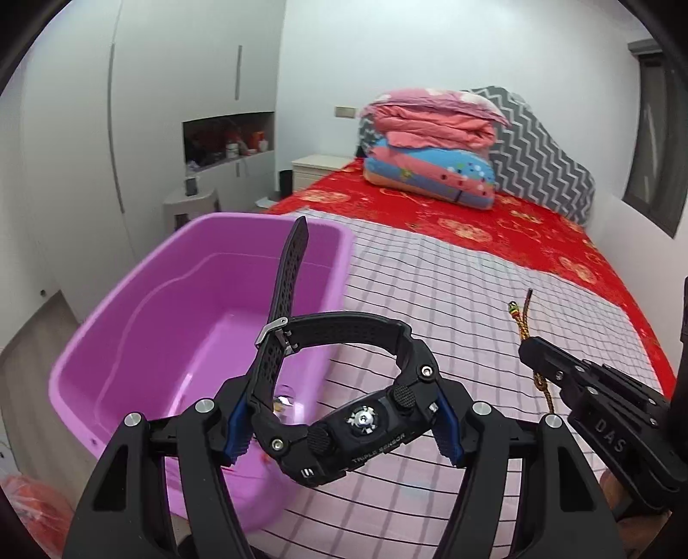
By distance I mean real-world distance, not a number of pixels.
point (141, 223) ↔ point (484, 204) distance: 182cm
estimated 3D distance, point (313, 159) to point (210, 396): 193cm
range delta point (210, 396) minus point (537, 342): 19cm
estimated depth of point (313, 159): 187cm
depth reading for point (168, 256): 30cm
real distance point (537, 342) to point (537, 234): 124cm
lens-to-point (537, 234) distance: 102cm
